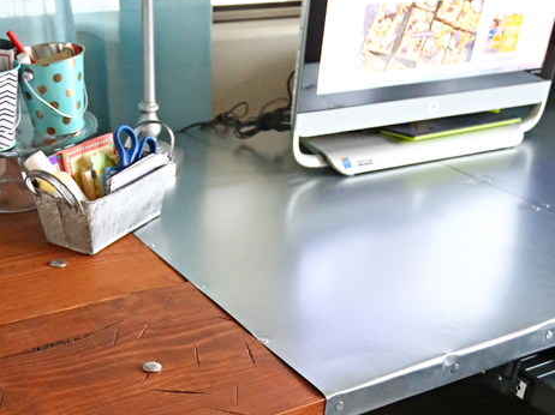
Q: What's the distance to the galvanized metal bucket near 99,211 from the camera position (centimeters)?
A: 142.9 cm
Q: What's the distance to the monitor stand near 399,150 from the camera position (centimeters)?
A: 174.7 cm
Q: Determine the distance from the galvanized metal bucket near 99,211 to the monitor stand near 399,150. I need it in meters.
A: 0.536 m
